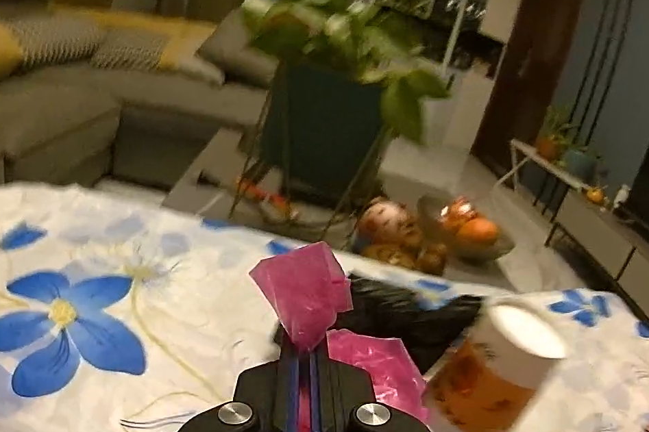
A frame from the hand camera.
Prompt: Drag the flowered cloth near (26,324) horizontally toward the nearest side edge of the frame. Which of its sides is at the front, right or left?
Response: left

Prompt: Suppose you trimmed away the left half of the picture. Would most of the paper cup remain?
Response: yes

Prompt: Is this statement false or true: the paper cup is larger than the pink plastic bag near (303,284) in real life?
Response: true

